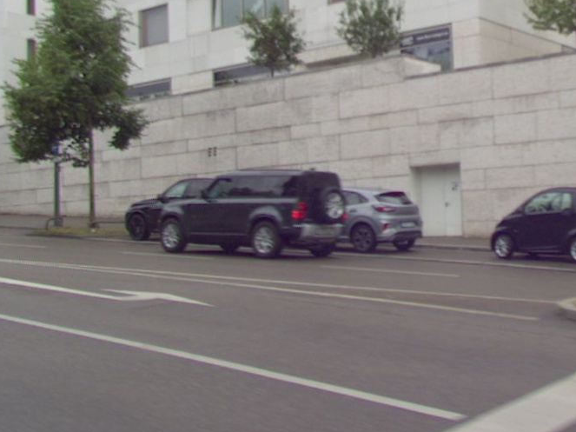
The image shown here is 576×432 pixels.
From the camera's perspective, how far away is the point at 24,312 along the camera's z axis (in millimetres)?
10835

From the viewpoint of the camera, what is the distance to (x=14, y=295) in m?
12.5

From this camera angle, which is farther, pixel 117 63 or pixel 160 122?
pixel 160 122

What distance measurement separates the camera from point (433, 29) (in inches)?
1310

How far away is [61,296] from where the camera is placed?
479 inches

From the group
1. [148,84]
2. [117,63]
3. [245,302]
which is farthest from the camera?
[148,84]

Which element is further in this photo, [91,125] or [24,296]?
[91,125]

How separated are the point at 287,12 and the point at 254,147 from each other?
336 inches

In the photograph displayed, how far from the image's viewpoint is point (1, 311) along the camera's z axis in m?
10.8

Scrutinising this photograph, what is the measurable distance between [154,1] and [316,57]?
40.2ft

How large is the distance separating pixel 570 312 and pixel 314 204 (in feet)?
29.6

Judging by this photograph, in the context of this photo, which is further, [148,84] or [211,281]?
[148,84]

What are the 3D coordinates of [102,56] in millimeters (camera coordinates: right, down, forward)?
(-5935, -5069, 29355)

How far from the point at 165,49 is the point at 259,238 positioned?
2846 centimetres

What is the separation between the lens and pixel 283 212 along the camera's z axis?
18.2 m

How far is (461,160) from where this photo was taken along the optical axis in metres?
26.7

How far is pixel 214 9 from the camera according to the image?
139 ft

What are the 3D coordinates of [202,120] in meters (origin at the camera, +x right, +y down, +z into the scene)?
(-3.29, -3.73, 35.35)

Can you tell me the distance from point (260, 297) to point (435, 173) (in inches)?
676

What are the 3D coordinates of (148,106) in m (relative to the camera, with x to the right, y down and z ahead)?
(-6.96, -5.51, 46.06)

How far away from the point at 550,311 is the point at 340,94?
70.1 ft

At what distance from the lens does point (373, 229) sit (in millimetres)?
20113

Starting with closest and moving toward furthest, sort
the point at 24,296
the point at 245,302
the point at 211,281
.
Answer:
1. the point at 245,302
2. the point at 24,296
3. the point at 211,281
